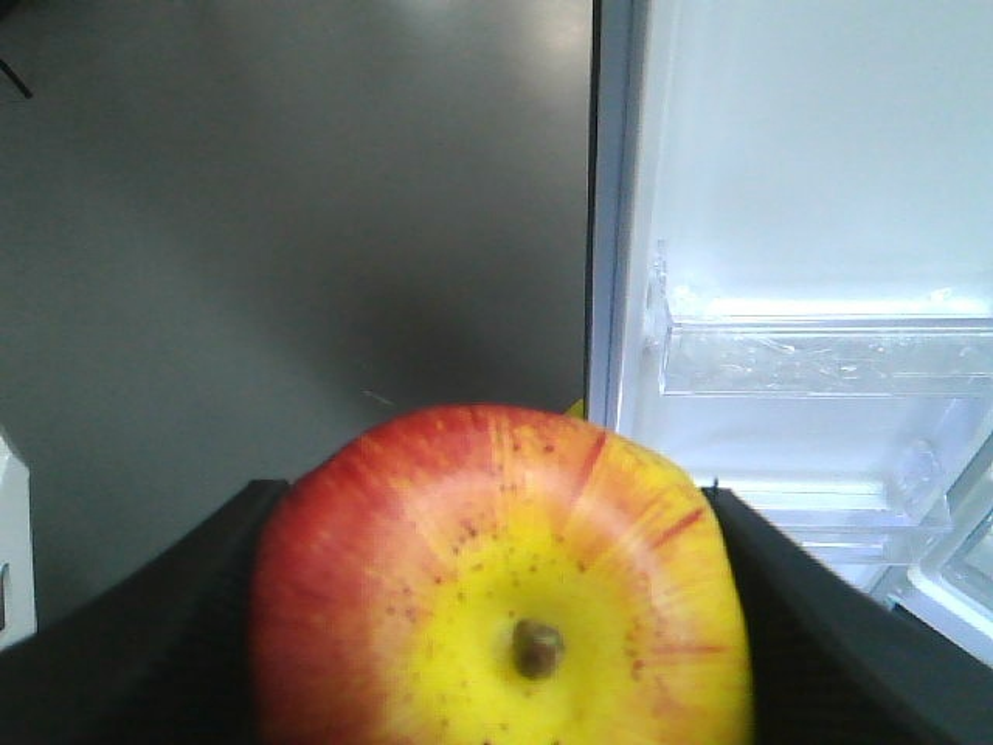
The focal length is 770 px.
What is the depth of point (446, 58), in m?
2.187
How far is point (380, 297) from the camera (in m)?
1.584
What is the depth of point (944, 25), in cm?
41.1
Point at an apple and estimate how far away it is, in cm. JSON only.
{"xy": [494, 575], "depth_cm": 9.1}
